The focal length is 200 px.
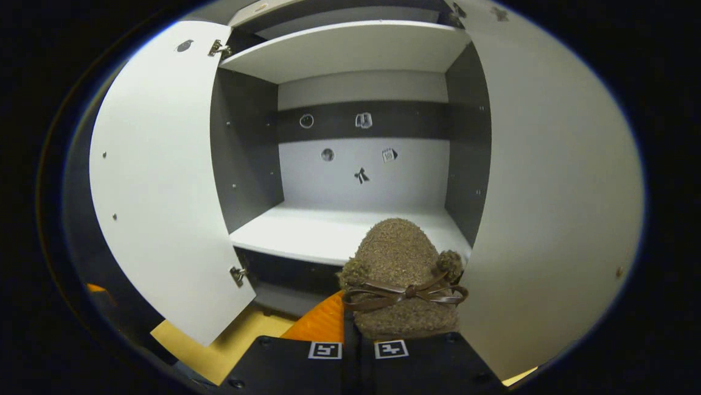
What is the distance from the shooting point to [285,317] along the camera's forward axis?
436mm

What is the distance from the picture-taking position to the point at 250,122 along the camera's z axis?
41.9 cm

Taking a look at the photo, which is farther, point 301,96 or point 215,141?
point 301,96

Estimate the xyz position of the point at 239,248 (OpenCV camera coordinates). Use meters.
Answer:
(-0.252, 0.128, 0.374)

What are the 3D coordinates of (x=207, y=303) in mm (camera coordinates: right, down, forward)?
(-282, 229, 246)

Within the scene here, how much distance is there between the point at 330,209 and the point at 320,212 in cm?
3.4

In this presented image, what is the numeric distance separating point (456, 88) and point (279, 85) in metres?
0.518

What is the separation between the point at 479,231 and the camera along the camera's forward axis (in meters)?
0.233

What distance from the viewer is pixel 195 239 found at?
0.258m

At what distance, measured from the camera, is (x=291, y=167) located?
23.28 inches

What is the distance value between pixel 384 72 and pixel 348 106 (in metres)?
0.161

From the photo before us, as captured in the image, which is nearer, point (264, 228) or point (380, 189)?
point (264, 228)

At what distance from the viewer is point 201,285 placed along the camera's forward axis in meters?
0.247

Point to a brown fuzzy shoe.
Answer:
(398, 272)

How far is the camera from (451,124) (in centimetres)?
42.4

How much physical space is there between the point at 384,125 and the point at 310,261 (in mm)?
423

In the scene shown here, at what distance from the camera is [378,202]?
56.9cm

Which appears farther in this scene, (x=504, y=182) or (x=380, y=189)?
(x=380, y=189)
